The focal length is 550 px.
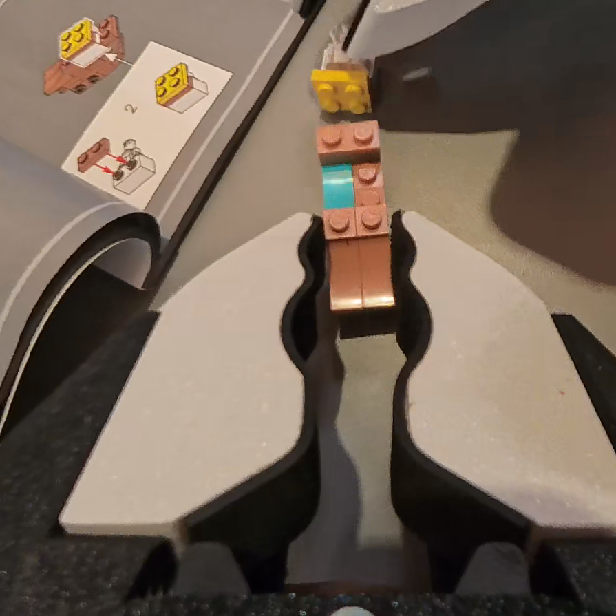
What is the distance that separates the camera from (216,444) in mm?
74

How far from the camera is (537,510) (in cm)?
6.4

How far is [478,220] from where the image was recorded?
150 millimetres

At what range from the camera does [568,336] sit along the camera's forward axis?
86 mm

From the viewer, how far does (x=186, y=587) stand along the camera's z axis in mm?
60

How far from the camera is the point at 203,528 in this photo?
0.218 ft

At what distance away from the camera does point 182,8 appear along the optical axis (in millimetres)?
181

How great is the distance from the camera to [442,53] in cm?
16.2
